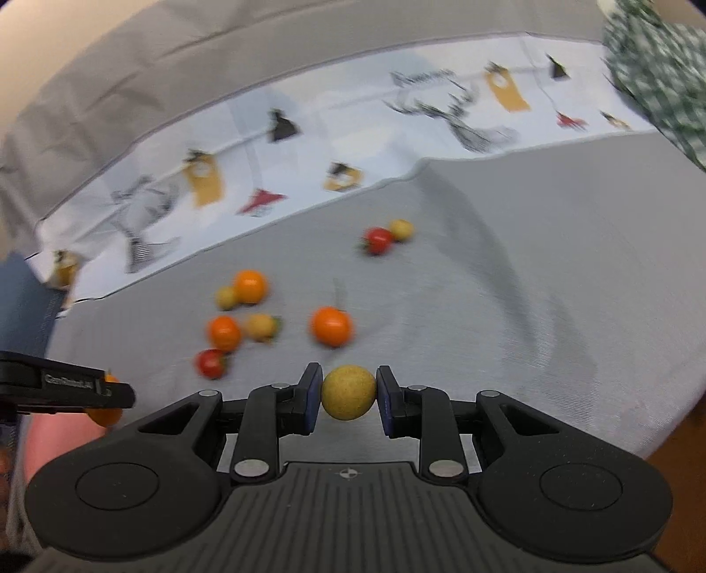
Pushing the small orange fruit at pixel (251, 285) to the pale yellow-green fruit at pixel (349, 388) moves it, in depth from the camera, closer
Considering only the image's vertical axis, the way the pale yellow-green fruit at pixel (349, 388) lies from the small orange fruit at pixel (251, 285) is down.
